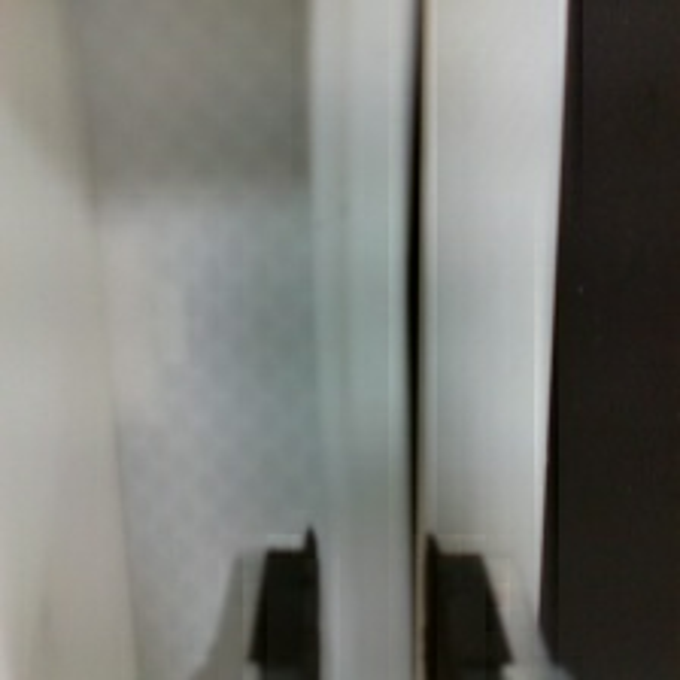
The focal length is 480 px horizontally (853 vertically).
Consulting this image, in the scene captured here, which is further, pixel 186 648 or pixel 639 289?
pixel 186 648

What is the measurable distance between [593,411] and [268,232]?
0.08 m

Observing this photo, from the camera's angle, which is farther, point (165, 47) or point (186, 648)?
point (186, 648)

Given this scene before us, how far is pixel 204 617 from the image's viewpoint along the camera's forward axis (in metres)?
0.13

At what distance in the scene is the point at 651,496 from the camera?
114 millimetres

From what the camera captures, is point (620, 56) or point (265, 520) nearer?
point (620, 56)

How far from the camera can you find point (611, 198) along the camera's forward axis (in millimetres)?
105

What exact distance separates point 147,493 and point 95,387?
21mm

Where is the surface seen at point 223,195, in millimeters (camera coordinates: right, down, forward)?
(-28, -18, 112)

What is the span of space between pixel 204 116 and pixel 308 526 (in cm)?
6.1

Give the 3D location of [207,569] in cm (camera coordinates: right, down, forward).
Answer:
(-3.6, 3.5, 12.6)

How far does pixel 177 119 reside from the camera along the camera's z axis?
110 millimetres

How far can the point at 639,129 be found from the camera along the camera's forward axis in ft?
0.34

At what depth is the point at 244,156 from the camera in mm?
110

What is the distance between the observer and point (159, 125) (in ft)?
0.36

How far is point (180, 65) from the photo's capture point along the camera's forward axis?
0.356 ft

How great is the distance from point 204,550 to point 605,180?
0.11m

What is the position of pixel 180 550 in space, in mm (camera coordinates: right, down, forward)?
(-43, 32, 126)

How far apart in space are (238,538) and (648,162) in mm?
107

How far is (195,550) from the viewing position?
126mm

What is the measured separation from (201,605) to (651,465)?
0.371 feet
